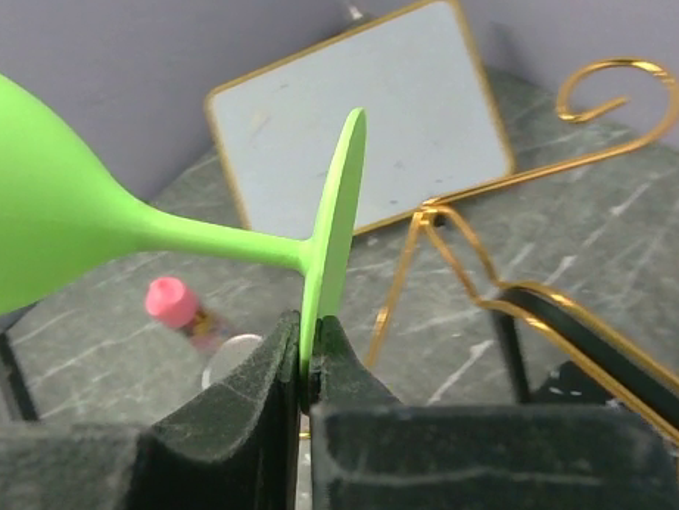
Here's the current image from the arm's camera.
Could you estimate how far the surface at (583,224) is from the camera? Give it in centimetres. Digits only.
57.1
Let me know the depth of the surface at (302,329). Give it in centimetres. Digits only.
12.6
I'd like the distance from the camera to the surface at (67,243). Give it in centimetres. Digits only.
14.2
What's the difference between how far the surface at (25,394) is and how far the surface at (641,186) is from the camera? Give it in centimetres. Digits only.
15.5
What's the length of the vector from the surface at (25,394) to the surface at (193,370)? Give it in centimetres. Digits only.
25.1
What's the distance between the surface at (641,186) and the surface at (302,329)? Give it in centimetres. Digits only.
54.6
